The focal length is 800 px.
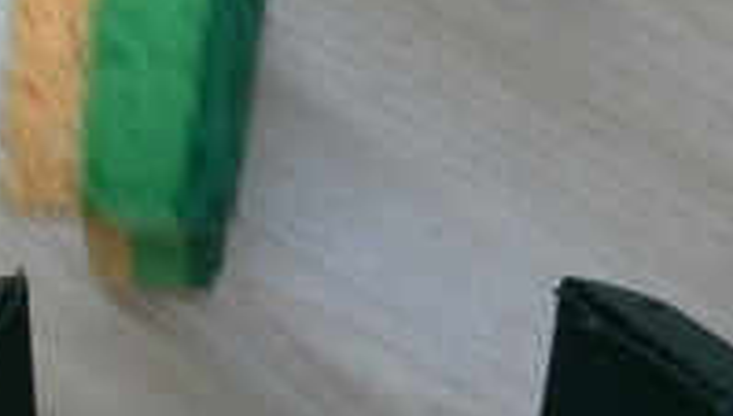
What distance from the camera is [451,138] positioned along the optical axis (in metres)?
0.192

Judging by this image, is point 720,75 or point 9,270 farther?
point 720,75

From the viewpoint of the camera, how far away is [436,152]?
0.627 feet

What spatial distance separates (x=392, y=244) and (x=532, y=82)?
5.0cm

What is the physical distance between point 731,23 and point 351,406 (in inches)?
4.97

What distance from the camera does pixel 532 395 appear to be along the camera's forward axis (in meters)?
0.184

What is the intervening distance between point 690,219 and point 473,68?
0.196 ft

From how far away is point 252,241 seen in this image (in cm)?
18.0

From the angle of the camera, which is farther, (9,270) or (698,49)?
(698,49)

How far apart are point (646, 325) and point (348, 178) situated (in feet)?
0.341

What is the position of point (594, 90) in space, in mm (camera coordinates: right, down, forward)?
(51, -27, 200)

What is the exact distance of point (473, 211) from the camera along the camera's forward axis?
19.0cm

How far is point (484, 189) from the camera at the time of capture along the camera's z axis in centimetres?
19.1

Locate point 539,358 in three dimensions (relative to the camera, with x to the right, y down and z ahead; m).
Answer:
(0.038, 0.034, 0.186)

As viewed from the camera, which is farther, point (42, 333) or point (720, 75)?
point (720, 75)

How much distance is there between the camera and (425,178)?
7.46 inches

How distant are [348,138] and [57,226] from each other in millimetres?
70

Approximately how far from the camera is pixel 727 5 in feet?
0.687

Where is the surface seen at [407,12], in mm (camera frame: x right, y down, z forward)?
(8, -45, 197)

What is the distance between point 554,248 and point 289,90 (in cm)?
7.0

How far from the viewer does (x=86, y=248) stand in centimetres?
17.2
